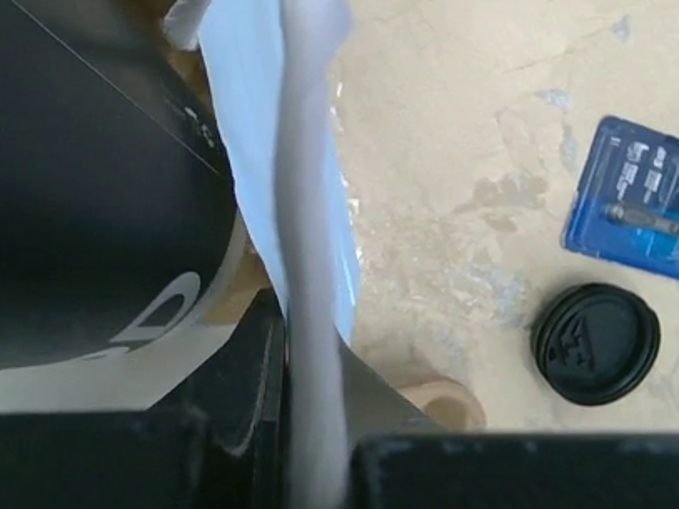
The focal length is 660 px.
Point (9, 396) sits 42cm from the camera.
The depth of point (461, 274) is 49cm.
The depth of point (491, 201) is 48cm.
From where the picture was taken, point (361, 234) is about 46cm away.
The distance from the camera to point (606, 80) comes out to 48cm.
Judging by eye, point (548, 95) is 47cm from the camera.
Looking through the camera, point (337, 404) is about 8cm away.
